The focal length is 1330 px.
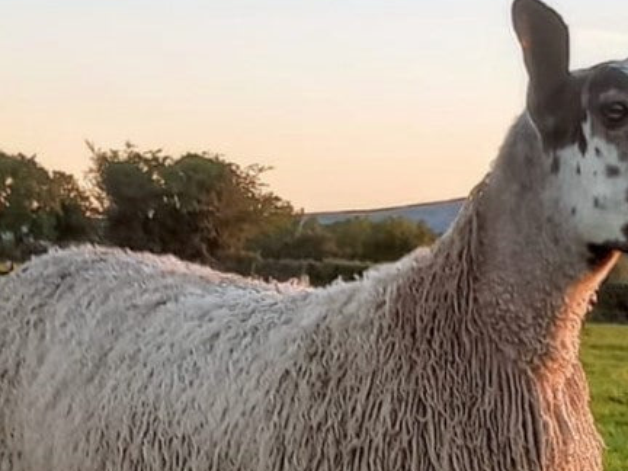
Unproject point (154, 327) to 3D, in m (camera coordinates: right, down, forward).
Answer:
(-0.60, 0.35, 4.99)

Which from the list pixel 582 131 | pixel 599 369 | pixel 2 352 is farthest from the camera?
pixel 599 369

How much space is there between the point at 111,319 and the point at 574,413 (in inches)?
77.8

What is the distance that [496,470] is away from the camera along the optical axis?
12.8ft

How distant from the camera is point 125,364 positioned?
4937 mm

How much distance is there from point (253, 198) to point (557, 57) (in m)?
8.94

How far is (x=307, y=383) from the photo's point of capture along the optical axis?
13.6 feet

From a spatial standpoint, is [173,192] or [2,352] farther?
[173,192]

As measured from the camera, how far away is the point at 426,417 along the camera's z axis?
3.95 m

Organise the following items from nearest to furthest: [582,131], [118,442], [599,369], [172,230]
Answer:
[582,131] < [118,442] < [172,230] < [599,369]

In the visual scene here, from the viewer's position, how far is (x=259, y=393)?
4.25 meters

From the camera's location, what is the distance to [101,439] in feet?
15.9

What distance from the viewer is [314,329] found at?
4269 mm

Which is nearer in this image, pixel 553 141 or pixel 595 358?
pixel 553 141

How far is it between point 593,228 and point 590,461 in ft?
2.91

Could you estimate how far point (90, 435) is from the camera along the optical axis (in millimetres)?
4895

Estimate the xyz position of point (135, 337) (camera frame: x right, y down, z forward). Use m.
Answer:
(-0.67, 0.39, 5.03)

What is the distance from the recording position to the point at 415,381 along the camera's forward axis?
400 cm

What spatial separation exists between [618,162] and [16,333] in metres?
2.99

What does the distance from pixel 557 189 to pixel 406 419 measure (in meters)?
0.81

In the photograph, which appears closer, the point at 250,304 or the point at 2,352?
the point at 250,304

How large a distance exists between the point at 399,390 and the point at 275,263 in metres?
8.16

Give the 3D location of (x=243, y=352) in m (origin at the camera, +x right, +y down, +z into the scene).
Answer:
(-0.24, 0.39, 4.47)
